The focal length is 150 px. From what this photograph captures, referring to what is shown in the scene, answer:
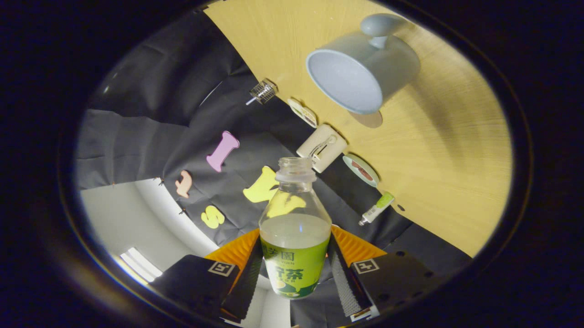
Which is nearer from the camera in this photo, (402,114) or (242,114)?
(402,114)

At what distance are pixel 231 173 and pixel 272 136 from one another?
0.380 m

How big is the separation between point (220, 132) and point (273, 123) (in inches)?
14.65

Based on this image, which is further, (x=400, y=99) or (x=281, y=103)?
(x=281, y=103)

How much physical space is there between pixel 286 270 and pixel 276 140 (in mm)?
779

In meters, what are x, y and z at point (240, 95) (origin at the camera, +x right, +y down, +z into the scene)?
(-0.360, -0.534, 0.798)

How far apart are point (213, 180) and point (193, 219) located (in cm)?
54.5

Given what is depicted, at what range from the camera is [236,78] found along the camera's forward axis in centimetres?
78.0

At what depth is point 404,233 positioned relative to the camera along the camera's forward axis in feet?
2.157

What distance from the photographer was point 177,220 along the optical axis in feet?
3.579

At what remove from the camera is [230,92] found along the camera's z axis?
2.626 ft

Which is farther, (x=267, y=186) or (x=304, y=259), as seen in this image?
(x=267, y=186)

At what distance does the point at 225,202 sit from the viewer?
908 millimetres

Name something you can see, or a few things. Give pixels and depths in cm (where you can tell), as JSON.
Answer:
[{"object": "wooden worktop", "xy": [456, 150]}, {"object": "juice bottle", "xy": [294, 241], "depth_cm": 8.7}]

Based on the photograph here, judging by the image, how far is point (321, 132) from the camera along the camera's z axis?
48.7 centimetres

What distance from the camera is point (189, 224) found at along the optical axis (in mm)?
1078

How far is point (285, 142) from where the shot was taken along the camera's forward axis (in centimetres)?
80.8

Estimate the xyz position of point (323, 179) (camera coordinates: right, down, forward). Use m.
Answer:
(0.150, 0.077, 0.793)
